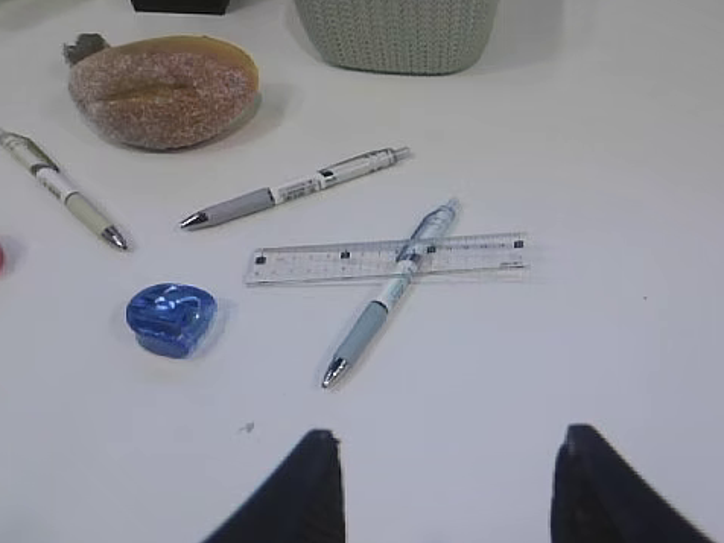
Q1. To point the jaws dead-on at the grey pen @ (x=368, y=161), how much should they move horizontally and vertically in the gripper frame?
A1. You'd move 1.6 in left and 1.9 in down.

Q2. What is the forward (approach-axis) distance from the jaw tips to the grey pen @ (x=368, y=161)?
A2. Still 14.5 in.

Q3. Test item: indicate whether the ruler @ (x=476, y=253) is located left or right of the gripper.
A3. I'd say right.

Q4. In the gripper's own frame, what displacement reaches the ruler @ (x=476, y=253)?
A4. Go 0.9 in right, 3.3 in down and 11.8 in forward.

